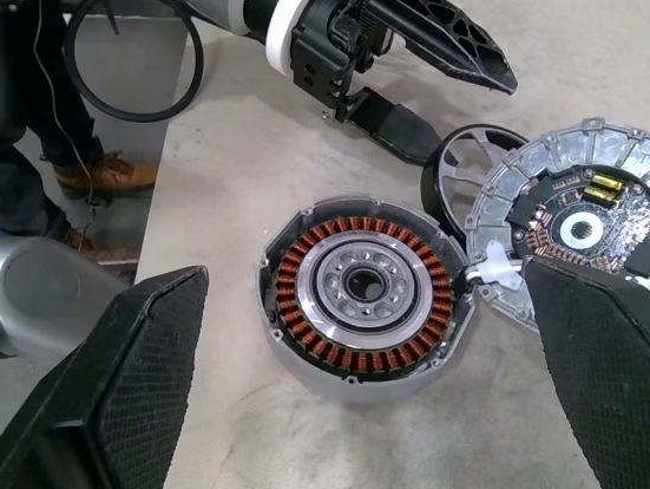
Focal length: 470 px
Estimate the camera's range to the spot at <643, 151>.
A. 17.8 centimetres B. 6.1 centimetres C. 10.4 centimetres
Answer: A.
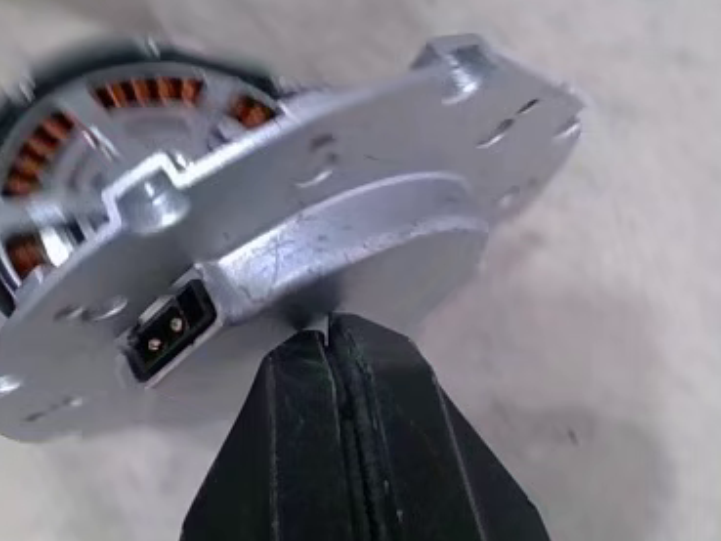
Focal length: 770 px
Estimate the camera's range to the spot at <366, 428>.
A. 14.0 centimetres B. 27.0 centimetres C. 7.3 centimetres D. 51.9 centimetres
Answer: C.
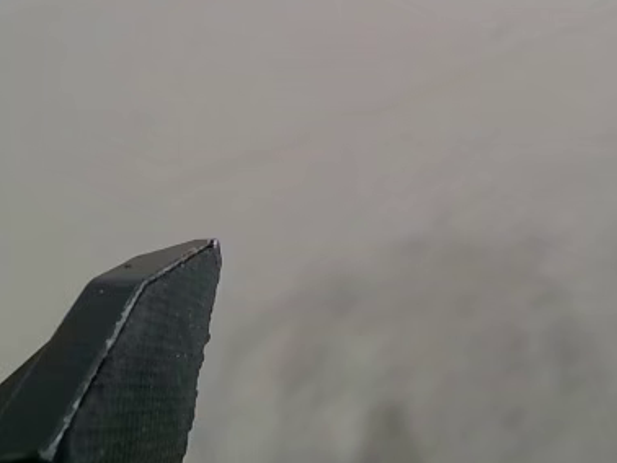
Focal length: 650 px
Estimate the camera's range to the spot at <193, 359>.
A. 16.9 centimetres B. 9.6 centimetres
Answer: B.
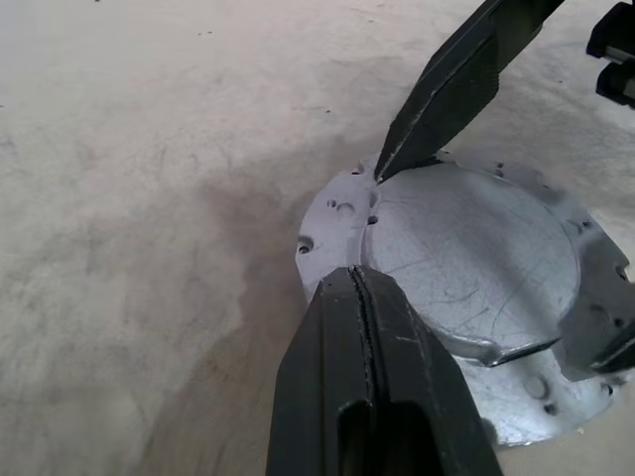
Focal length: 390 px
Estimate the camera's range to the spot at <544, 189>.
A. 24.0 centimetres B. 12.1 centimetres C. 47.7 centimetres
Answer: B.
